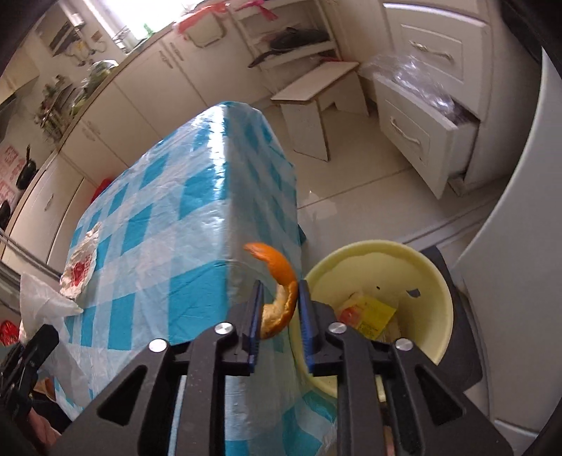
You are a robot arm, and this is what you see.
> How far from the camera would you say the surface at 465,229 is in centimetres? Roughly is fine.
Roughly 44cm.
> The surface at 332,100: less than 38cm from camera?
Nope.
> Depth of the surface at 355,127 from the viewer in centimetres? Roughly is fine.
Roughly 78cm.
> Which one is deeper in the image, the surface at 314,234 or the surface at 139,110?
The surface at 139,110.
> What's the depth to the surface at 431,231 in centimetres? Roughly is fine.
Roughly 48cm.
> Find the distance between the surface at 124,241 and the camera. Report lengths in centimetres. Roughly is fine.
Roughly 22cm.
